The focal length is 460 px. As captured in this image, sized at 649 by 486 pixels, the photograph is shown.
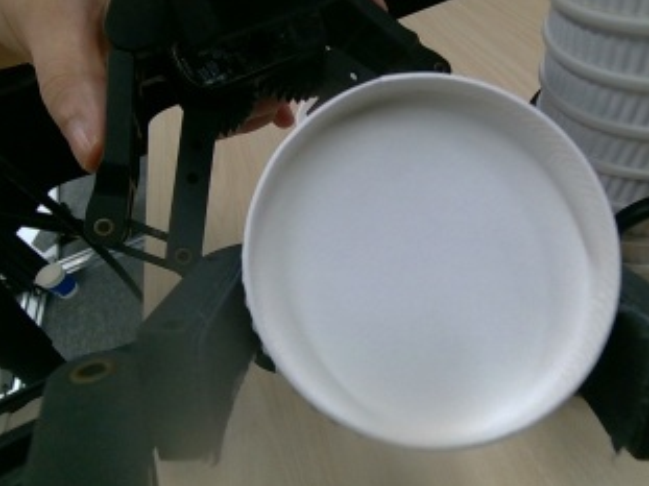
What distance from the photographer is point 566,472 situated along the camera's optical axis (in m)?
0.200

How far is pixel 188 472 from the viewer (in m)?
0.255

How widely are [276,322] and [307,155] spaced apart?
28mm

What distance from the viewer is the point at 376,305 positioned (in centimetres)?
7.4

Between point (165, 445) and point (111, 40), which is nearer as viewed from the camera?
point (165, 445)

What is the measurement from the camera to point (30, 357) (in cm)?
53.3

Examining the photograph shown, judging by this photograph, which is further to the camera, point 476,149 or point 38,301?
point 38,301

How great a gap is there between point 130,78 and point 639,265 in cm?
18.4

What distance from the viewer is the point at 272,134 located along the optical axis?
0.458m

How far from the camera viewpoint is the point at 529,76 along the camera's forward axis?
40.7cm

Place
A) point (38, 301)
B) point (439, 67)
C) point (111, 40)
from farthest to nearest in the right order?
point (38, 301) > point (439, 67) > point (111, 40)

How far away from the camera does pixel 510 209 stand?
2.96 inches

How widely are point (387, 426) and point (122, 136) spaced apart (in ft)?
0.367

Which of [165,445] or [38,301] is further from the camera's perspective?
[38,301]

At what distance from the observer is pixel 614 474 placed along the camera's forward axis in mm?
194

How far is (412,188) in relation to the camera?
76 mm

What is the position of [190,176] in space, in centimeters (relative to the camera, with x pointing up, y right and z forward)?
(2.0, -4.0, 14.1)

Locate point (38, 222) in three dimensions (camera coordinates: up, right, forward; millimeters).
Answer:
(63, -856, 1424)

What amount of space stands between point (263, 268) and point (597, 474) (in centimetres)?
20.7

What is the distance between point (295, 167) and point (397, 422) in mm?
44

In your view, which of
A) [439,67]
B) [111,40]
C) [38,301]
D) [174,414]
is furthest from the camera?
[38,301]

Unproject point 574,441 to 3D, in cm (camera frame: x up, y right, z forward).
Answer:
(-9.5, 12.0, 20.7)

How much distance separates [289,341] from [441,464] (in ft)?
0.608
